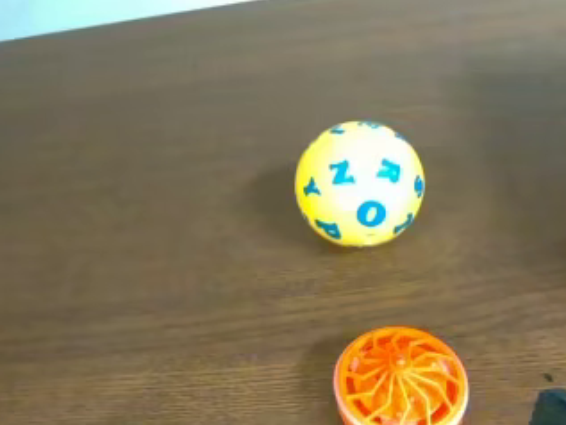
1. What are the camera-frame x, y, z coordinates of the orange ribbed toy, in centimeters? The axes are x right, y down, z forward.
[5.3, 6.1, 22.5]
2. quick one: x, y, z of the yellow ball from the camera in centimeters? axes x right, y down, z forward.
[4.6, -2.5, 27.4]
